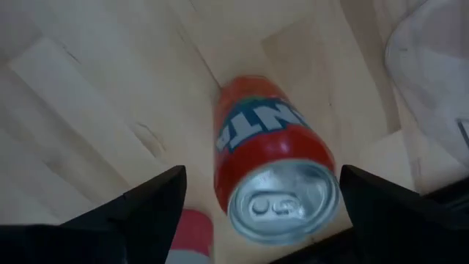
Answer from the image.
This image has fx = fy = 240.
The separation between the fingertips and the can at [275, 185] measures 9 mm.
